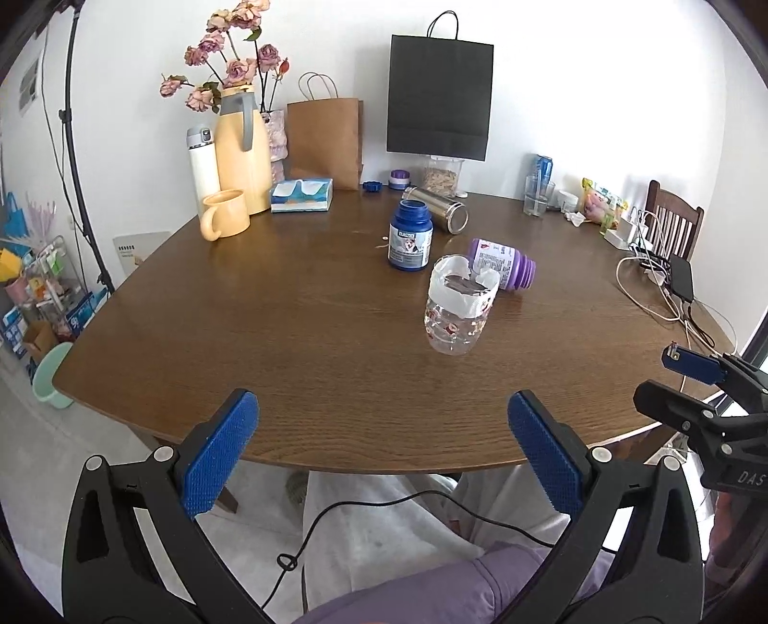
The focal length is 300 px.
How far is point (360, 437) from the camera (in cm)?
23.5
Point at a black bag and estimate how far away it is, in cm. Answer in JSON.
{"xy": [439, 99], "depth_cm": 56.9}
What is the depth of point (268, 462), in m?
0.210
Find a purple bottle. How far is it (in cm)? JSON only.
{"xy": [504, 264], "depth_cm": 37.9}
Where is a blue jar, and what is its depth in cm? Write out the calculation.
Location: (409, 235)
Opposite edges: (407, 271), (413, 200)
Span in the image = sqrt((413 - 407)^2 + (271 - 200)^2) = 71 px
Physical span ≈ 10.5 cm
Distance from the camera = focal length * physical span / span in the image = 300 * 10.5 / 71 = 44.4 cm
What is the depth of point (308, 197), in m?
0.594
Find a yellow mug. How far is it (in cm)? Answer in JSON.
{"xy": [224, 214], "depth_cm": 49.3}
